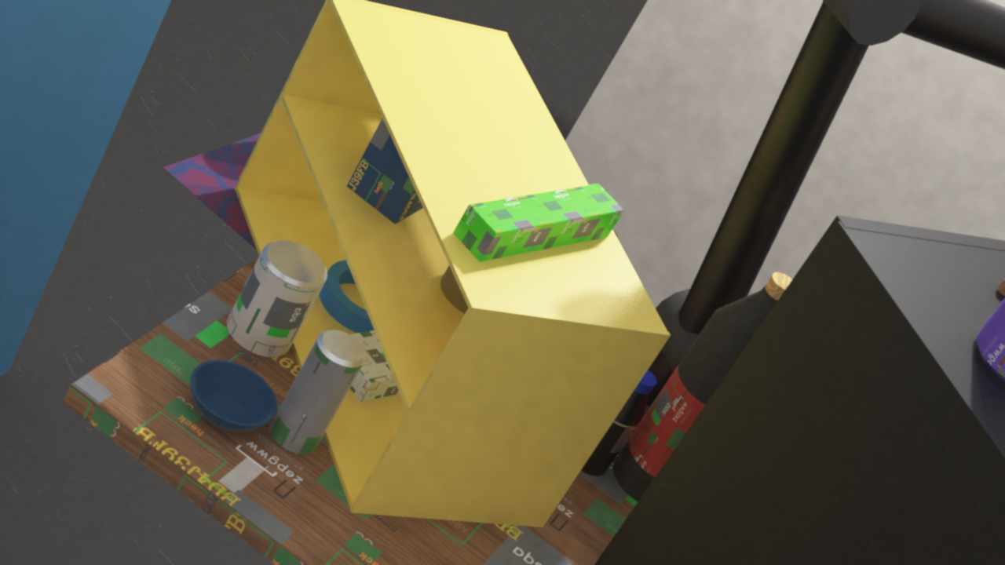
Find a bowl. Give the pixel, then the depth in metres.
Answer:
[232, 395], 2.146 metres

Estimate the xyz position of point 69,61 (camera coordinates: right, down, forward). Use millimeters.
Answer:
(-518, -265, 2489)

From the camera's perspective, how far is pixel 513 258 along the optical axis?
80.64 inches

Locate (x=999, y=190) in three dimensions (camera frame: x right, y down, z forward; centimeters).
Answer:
(79.9, -14.9, 334.7)

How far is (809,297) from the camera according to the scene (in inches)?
76.66

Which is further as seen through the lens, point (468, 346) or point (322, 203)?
point (322, 203)

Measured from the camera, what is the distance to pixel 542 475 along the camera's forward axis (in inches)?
84.99

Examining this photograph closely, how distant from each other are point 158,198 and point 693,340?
4.563 ft

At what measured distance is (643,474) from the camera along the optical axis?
231.7 cm

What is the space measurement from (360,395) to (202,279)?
118.6 centimetres

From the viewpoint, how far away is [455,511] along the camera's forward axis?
2152mm

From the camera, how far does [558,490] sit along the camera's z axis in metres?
2.185

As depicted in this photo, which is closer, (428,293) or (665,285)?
(428,293)

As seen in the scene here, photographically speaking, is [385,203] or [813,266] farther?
[385,203]

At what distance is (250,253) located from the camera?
3.476 meters

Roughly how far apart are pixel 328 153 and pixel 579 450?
0.450 metres

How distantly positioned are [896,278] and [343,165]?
0.691 meters

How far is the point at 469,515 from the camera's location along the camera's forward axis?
2165 mm
